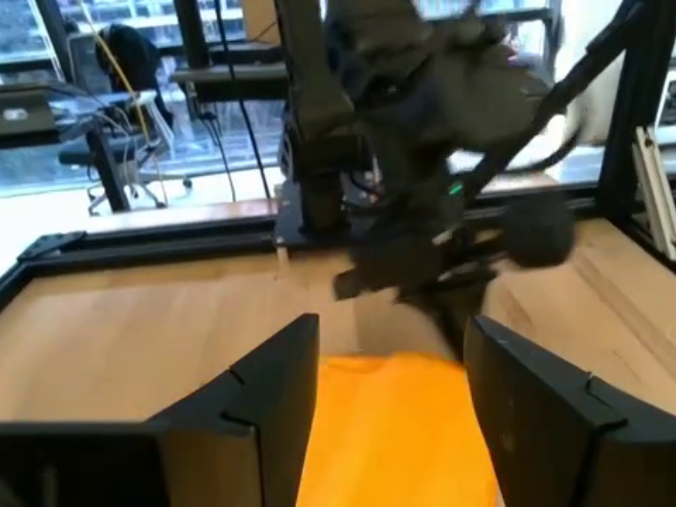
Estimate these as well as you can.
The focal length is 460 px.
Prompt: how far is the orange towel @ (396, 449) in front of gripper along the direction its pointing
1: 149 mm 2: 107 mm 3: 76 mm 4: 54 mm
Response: 1

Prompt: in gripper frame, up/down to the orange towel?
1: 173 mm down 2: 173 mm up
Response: 1

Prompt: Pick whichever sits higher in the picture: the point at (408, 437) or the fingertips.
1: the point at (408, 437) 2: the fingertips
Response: 2

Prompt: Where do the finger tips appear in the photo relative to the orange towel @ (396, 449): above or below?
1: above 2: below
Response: 1

